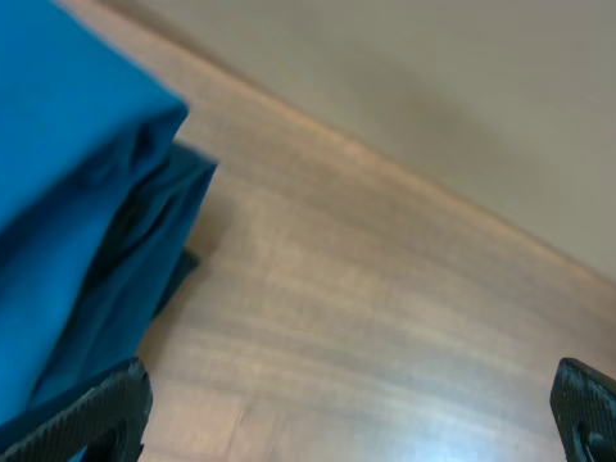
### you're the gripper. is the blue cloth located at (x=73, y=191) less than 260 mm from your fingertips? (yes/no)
yes

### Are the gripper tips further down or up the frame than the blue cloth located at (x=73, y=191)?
down

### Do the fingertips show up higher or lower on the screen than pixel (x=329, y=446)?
higher

